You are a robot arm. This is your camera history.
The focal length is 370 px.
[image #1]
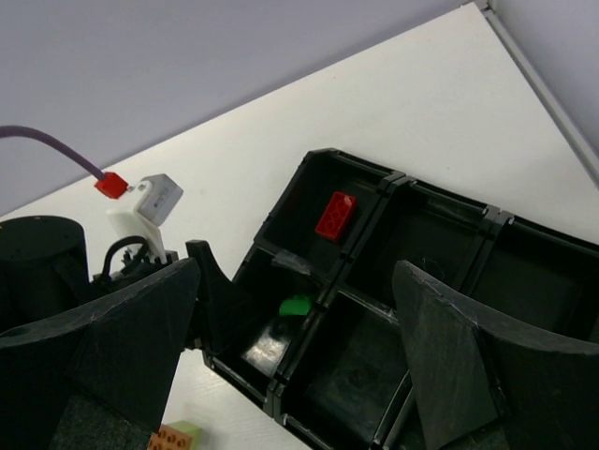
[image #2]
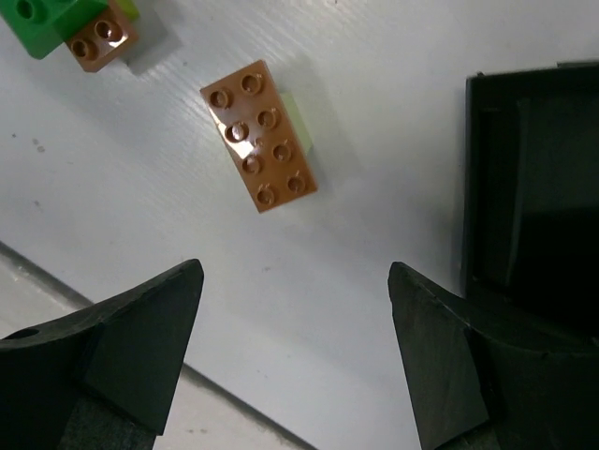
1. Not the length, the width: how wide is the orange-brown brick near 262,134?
Approximately 31 mm.
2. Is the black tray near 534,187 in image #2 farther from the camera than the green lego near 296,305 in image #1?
No.
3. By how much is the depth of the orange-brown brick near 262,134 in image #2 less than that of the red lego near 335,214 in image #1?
339 mm.
